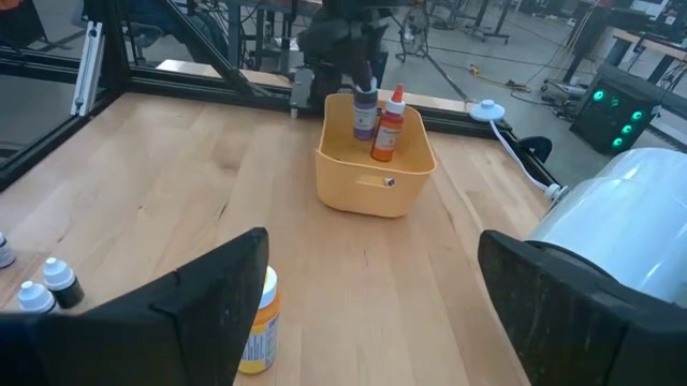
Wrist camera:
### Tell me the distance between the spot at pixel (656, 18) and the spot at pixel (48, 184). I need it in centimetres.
397.0 centimetres

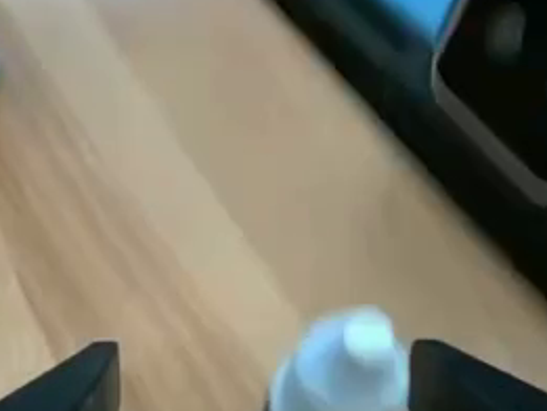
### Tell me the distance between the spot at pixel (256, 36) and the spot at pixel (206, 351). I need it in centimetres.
10.1 centimetres

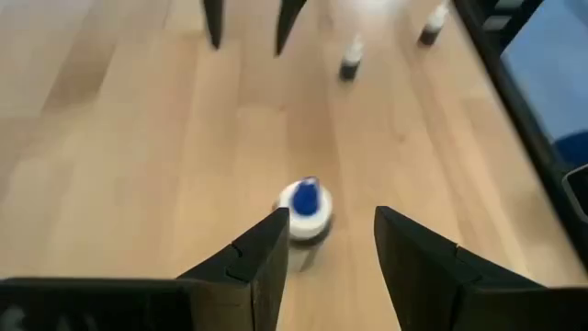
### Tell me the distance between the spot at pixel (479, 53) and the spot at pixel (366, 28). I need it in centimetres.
14.4 centimetres

